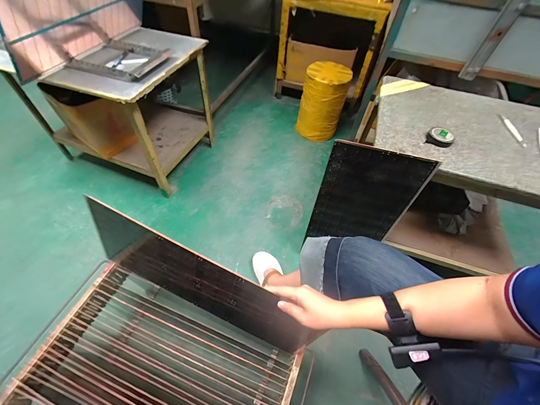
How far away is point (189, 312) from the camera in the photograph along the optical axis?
61.3 cm

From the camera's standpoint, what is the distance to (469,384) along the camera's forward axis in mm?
368

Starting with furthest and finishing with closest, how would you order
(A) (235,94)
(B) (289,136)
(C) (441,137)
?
(A) (235,94) → (B) (289,136) → (C) (441,137)

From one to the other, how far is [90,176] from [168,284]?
795 mm

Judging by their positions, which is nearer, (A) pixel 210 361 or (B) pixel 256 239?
(A) pixel 210 361

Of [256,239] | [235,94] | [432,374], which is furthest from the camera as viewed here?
[235,94]

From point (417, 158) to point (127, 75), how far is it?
809mm

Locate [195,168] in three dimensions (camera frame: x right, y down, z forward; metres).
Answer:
(-0.356, -0.162, 1.193)

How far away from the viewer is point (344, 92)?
1.238m

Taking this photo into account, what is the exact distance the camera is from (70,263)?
0.926 metres

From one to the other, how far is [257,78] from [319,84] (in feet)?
2.024

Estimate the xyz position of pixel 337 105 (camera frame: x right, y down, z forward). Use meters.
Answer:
(0.339, -0.493, 1.261)

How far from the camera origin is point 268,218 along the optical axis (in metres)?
1.068

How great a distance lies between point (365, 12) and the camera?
1.213m

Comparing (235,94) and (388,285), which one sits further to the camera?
(235,94)

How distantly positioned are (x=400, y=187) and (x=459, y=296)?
1.178 ft

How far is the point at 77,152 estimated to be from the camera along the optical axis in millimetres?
1179

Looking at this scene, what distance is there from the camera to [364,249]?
0.509 meters

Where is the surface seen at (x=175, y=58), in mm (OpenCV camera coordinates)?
(-316, -480, 831)

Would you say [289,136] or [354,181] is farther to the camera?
[289,136]

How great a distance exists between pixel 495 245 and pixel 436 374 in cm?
70.4

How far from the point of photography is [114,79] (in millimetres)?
738

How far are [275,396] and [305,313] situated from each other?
0.266m
